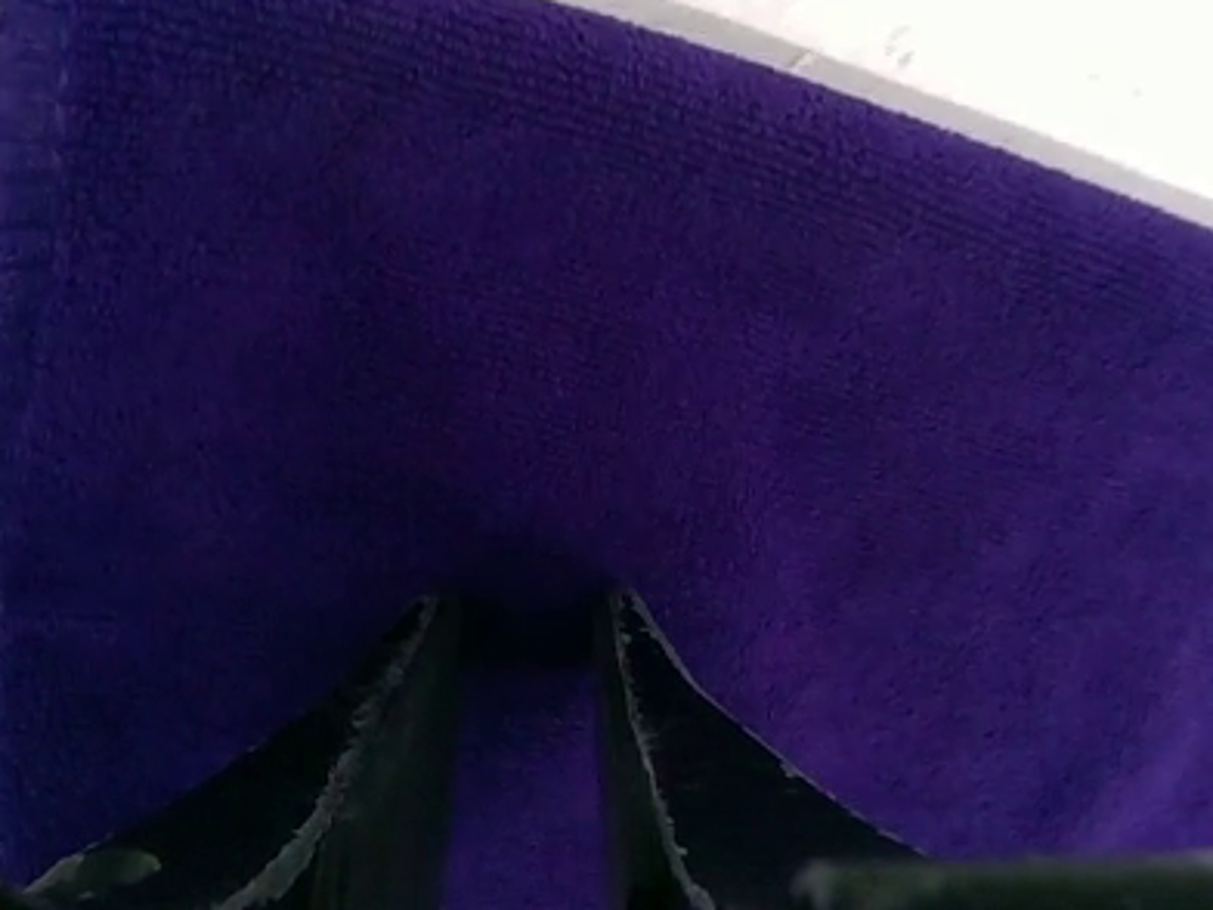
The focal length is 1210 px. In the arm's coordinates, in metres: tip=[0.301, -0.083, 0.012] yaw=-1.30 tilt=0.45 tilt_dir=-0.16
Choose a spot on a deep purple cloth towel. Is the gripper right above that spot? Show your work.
Deep purple cloth towel: at (1087, 524)
Spot straight below the gripper: (523, 587)
Gap right in the image ≈ 0.079 m
Gap up in the image ≈ 0.001 m
Image right, in the arm's axes = (cos(yaw), sin(yaw)) = (cos(-1.30), sin(-1.30)) = (0.267, -0.964)
Image up, in the arm's axes = (-sin(yaw), cos(yaw)) = (0.964, 0.267)
Move = gap right × image right + gap up × image up = 0.079 × (0.267, -0.964) + 0.001 × (0.964, 0.267) = (0.022, -0.076) m
Target = tip + move = (0.301, -0.083) + (0.022, -0.076) = (0.323, -0.159) m
Distance to move = √(0.022² + (-0.076)²) = 0.079 m
Lined up (within 0.02 m)? 0.079 ≥ 0.02, so no
